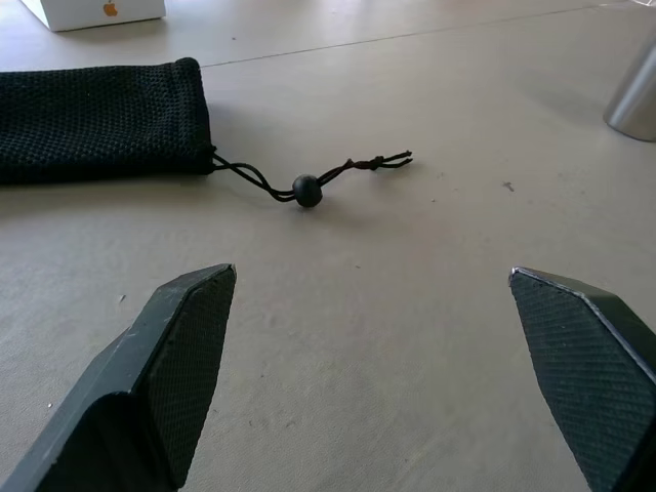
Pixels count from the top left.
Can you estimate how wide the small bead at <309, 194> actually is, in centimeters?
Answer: approximately 1.3 centimeters
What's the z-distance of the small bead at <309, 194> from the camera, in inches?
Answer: approximately 7.0 inches
